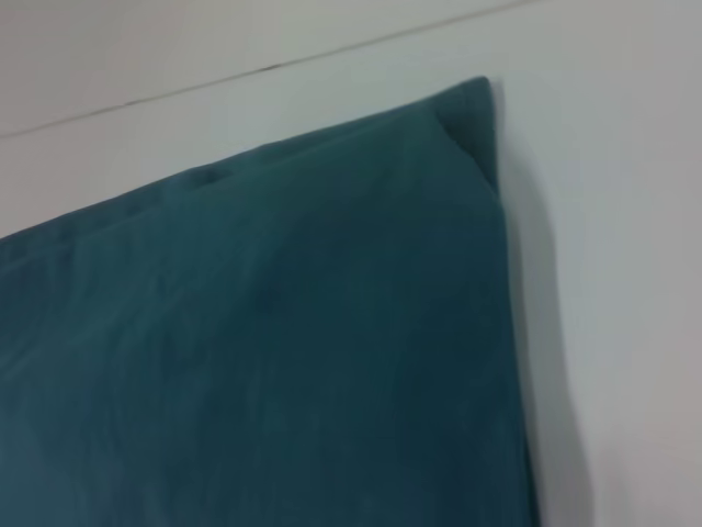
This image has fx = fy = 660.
At what distance from the camera does the spot at [255, 20] appear? No need to be exact. Say it as you would aloud.
Forty-six centimetres.

Check whether the distance from the camera to the spot at [72, 313] is below 30 centimetres. Answer yes or no.
No.

If I'm looking through this camera, how far away is the spot at [572, 447]? No need to be exact. Say it as you would aloud.
Twenty-four centimetres.

Quick one: depth of the spot at [276, 148]? No need to be exact. Say it as you would aloud.
Thirty-seven centimetres.

